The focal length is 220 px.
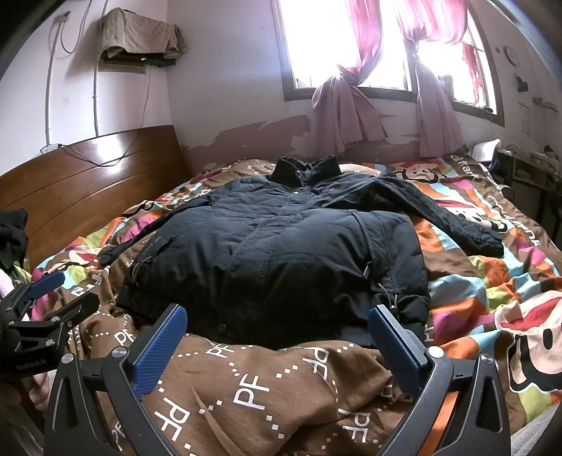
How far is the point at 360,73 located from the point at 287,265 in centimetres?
139.5

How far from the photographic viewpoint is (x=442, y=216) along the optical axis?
43.1cm

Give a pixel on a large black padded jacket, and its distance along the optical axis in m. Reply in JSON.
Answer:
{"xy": [277, 253], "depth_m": 0.289}

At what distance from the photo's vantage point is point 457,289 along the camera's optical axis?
235 millimetres

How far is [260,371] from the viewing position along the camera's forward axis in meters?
0.154

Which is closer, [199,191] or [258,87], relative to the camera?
[199,191]

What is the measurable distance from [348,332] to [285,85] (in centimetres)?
144.0

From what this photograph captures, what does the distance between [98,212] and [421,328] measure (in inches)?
48.53

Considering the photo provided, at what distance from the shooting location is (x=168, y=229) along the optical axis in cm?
37.9

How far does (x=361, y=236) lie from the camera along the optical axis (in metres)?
0.306

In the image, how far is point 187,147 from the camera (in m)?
1.451

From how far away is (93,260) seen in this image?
523 mm

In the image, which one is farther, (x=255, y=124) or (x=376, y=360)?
(x=255, y=124)

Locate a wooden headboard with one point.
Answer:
(87,182)

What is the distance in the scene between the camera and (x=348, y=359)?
6.79 inches

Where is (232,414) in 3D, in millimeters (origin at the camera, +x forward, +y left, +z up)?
(119, 33, -123)

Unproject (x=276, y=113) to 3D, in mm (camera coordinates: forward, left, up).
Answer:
(1235, 12, 860)

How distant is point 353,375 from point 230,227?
307 mm
